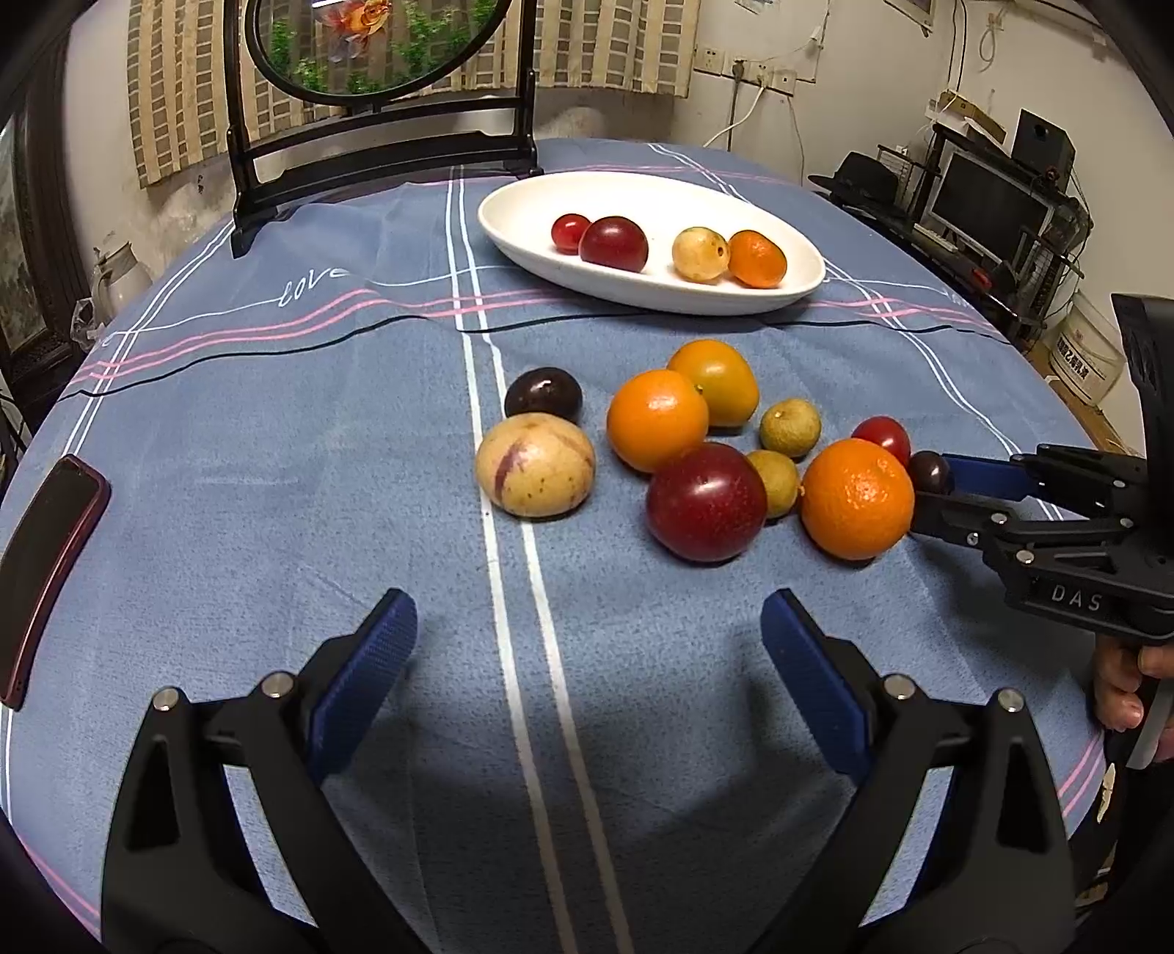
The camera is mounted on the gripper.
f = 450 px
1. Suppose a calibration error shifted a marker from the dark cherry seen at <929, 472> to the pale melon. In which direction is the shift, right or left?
left
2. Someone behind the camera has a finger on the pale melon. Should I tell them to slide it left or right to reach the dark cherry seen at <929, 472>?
right
